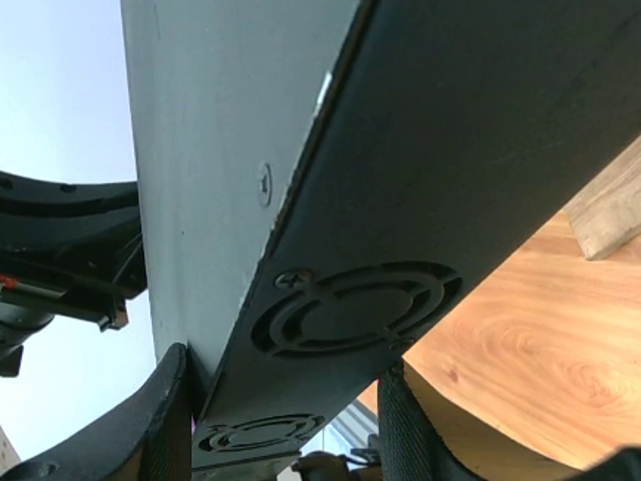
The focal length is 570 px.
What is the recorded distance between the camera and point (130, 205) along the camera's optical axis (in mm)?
327

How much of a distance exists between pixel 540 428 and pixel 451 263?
1.479 feet

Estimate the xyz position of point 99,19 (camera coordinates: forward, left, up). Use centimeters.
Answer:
(83.3, 32.0, 31.8)

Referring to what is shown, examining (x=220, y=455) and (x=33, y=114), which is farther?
(x=33, y=114)

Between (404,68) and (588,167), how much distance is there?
0.033 m

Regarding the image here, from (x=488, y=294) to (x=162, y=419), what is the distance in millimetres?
487

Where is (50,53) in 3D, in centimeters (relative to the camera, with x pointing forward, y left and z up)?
(81.4, 38.5, 26.5)

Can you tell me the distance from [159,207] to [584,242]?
33.3 centimetres

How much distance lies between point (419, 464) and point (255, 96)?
0.061 meters

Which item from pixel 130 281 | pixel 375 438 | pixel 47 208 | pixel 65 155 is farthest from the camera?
pixel 65 155

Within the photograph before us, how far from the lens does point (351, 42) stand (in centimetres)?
4.9

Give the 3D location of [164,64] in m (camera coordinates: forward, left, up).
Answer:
(0.147, 0.040, 0.045)

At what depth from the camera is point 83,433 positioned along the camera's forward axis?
0.086m

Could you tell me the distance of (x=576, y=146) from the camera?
0.220ft

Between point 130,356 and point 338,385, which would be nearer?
point 338,385

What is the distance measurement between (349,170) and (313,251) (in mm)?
16

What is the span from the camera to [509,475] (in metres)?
0.065

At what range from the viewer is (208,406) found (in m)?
0.122

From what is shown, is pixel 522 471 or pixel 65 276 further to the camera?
pixel 65 276

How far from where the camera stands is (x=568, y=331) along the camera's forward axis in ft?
1.458

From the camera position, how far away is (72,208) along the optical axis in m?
0.315

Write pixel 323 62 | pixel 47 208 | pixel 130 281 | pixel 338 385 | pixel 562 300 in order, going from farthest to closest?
pixel 562 300 → pixel 130 281 → pixel 47 208 → pixel 338 385 → pixel 323 62

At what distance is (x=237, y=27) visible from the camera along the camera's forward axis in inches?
3.10
